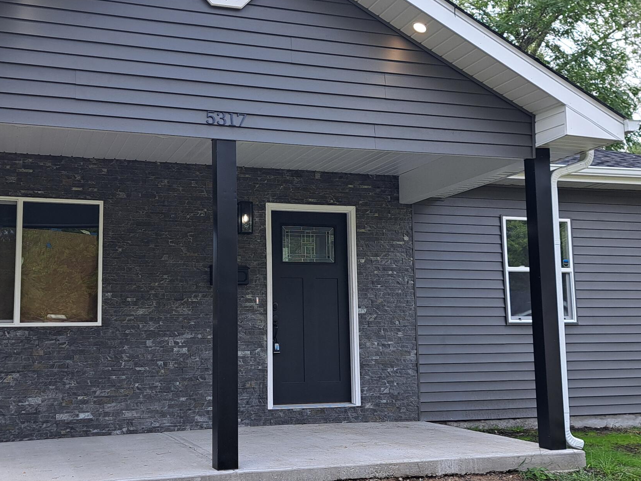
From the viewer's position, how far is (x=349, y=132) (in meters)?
5.83

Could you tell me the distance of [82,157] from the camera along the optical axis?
689 cm

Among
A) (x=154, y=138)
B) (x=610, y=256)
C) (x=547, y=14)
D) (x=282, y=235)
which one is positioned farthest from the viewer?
(x=547, y=14)

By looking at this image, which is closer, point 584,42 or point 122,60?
point 122,60

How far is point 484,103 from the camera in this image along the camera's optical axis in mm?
6308

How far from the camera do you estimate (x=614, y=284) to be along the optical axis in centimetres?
925

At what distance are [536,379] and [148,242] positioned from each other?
11.9 ft

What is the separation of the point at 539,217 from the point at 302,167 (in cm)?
245

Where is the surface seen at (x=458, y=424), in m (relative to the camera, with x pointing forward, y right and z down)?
(8.17, 1.46, 1.96)

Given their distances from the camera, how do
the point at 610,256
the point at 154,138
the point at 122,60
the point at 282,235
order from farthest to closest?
1. the point at 610,256
2. the point at 282,235
3. the point at 154,138
4. the point at 122,60

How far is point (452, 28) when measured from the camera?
229 inches

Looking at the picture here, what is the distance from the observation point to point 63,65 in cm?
504

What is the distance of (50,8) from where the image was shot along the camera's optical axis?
16.6ft

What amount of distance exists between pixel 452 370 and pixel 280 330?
200cm

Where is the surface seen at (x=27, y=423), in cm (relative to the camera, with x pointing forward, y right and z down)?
(641, -255, 159)

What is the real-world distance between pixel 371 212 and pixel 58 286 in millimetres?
3290

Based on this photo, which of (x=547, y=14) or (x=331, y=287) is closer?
(x=331, y=287)

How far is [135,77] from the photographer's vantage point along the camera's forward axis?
522 cm

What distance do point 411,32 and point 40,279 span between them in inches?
153

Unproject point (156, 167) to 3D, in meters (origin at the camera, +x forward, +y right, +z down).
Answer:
(7.18, -1.60, -0.70)

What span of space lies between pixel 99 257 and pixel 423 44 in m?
3.46

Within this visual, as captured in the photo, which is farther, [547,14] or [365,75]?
[547,14]

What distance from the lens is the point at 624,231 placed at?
9377 millimetres
